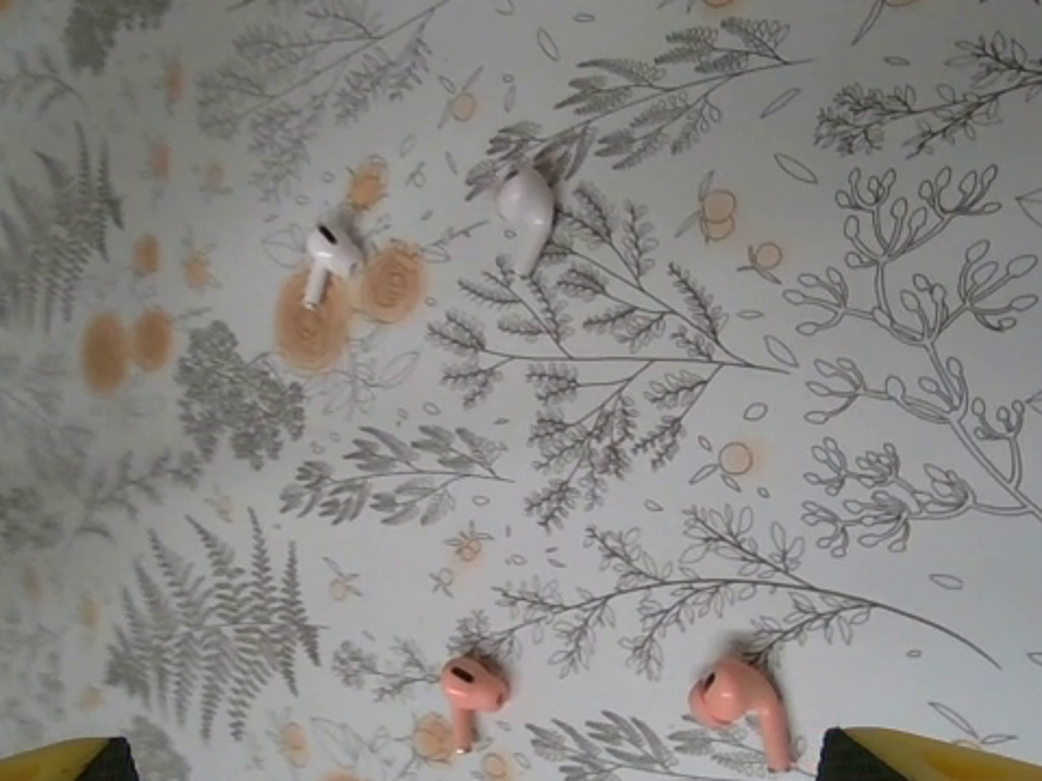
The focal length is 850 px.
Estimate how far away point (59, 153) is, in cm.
43.7
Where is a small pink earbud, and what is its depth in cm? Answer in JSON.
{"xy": [736, 690], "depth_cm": 22.0}
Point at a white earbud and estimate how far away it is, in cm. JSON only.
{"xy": [523, 199], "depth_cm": 25.6}
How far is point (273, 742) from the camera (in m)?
0.35
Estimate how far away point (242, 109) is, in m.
0.35
